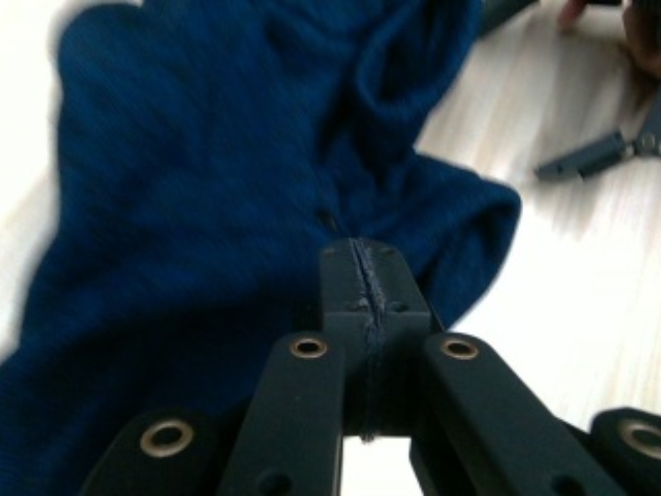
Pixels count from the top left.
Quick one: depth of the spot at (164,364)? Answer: 17.7 centimeters.
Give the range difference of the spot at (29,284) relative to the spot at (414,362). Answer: 10.1 centimeters.
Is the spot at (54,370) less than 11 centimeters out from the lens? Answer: No.
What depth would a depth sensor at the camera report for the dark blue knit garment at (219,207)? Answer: 19.2 centimeters.
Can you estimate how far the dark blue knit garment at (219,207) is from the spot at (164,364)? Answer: 6.9 centimeters.
